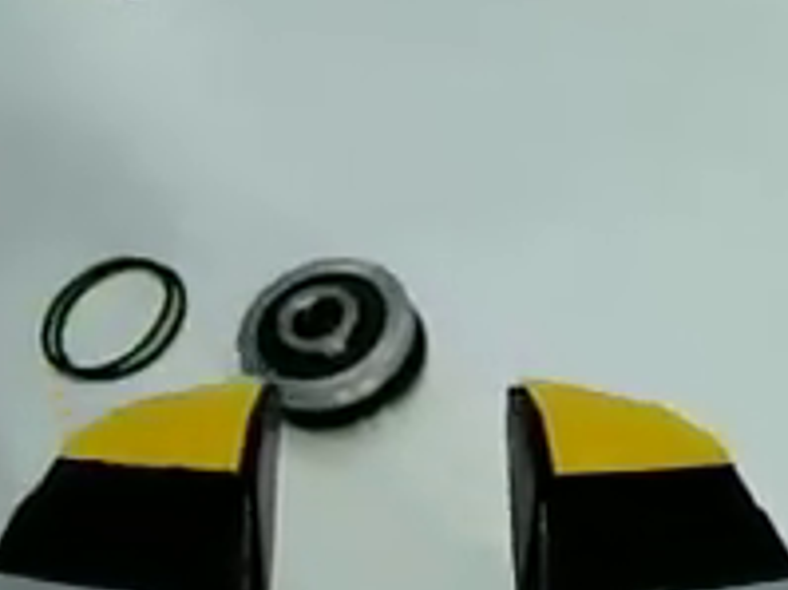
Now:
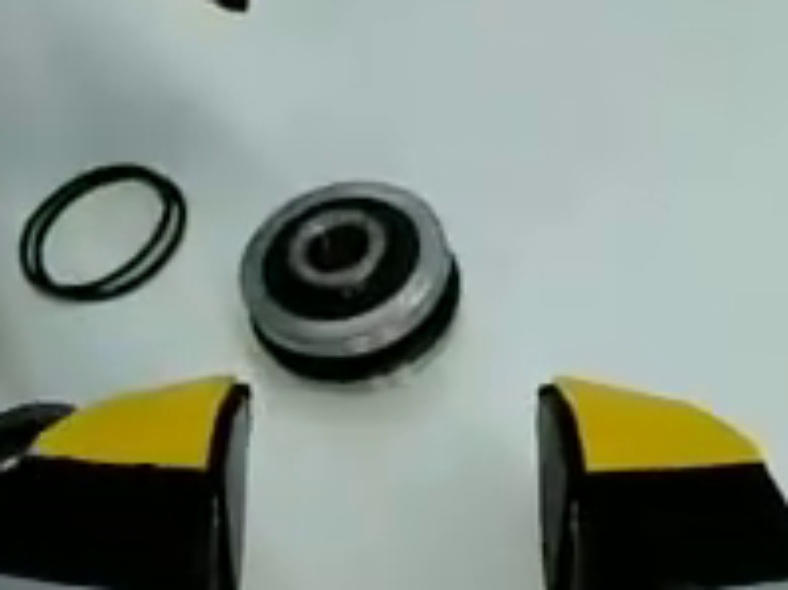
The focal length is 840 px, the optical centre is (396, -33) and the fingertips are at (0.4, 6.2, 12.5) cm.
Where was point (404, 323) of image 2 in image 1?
[380, 374]
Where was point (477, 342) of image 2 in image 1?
[444, 393]
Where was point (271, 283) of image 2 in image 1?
[264, 350]
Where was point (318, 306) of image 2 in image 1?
[305, 368]
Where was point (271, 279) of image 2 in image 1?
[264, 346]
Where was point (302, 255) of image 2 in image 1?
[289, 325]
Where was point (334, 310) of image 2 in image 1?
[319, 370]
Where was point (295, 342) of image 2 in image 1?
[287, 399]
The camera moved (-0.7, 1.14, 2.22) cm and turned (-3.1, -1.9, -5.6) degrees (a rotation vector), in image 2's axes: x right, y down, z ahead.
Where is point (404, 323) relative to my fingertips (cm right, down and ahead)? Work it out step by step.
Match in image 1: (380, 374)
Lens distortion: too large to triangulate
Estimated depth ≈ 14.2 cm
Right of the camera ≈ 0.1 cm
Down from the camera ≈ 6.4 cm
Offset = (right, down, depth) - fingertips = (0.1, 6.4, 14.2) - (0.4, 6.2, 12.5) = (-0.3, 0.2, 1.7) cm
If I closed now, would that point be between the fingertips? no
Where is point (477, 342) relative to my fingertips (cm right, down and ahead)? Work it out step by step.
Match in image 1: (444, 393)
Lens distortion: too large to triangulate
Estimated depth ≈ 15.2 cm
Right of the camera ≈ 1.6 cm
Down from the camera ≈ 7.3 cm
Offset = (right, down, depth) - fingertips = (1.6, 7.3, 15.2) - (0.4, 6.2, 12.5) = (1.2, 1.1, 2.7) cm
If I closed now, would that point be between the fingertips? no
